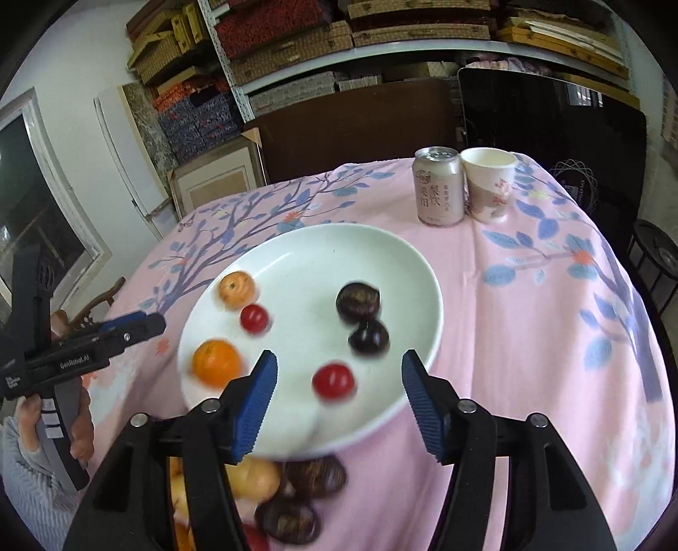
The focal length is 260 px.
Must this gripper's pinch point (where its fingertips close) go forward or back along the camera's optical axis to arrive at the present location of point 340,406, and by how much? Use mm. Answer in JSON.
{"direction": "forward", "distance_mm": 54}

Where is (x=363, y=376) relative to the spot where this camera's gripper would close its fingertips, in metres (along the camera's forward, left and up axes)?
(0.068, -0.017, -0.032)

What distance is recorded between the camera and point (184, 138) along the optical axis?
3.671 ft

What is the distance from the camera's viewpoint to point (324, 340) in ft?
0.762

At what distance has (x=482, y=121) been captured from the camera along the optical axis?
0.684m

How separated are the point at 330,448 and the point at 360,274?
0.596 ft

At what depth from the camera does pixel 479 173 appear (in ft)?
0.809

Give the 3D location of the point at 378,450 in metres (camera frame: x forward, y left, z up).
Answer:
(0.160, -0.027, -0.115)

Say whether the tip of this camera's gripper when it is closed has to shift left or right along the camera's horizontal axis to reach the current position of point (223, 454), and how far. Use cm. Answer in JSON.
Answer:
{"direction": "left", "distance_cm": 3.5}

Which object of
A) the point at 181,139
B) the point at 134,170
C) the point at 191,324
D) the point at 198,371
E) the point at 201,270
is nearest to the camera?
the point at 198,371

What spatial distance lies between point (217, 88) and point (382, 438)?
162.0 centimetres

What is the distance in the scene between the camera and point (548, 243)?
228 mm

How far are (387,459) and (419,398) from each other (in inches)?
3.94

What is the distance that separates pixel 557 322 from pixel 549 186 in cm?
27.3

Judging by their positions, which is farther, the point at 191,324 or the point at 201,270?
the point at 201,270

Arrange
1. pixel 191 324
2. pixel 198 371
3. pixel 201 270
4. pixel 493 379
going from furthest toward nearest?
pixel 201 270 → pixel 191 324 → pixel 198 371 → pixel 493 379

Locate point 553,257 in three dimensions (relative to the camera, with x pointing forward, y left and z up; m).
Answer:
(0.213, -0.232, 0.034)

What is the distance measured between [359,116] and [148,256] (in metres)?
0.887

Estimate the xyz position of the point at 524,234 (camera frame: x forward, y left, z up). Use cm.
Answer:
(25.3, -22.2, 6.6)

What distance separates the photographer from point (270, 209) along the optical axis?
0.463m

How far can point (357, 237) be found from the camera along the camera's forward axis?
294mm

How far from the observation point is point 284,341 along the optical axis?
0.800 ft

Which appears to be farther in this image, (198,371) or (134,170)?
(134,170)

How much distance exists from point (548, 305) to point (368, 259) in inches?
7.64

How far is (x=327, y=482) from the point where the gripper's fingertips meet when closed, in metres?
0.090

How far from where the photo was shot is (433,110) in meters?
0.781

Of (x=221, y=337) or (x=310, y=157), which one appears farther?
(x=310, y=157)
